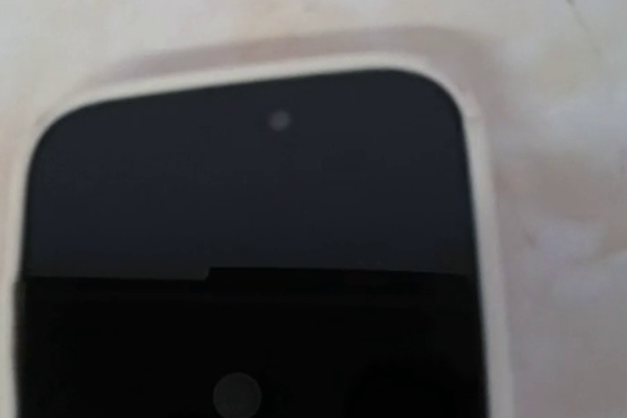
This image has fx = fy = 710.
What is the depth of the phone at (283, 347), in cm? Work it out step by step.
Real span ≈ 7.8 cm
Edges: (17, 347), (497, 347)
Apparent span = 497 − 17 = 480 px
Depth = focal length × real span / apparent span = 710 × 7.8 / 480 = 11.5 cm
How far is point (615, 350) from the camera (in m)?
0.10
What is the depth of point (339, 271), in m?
0.11
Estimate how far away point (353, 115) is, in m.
0.11
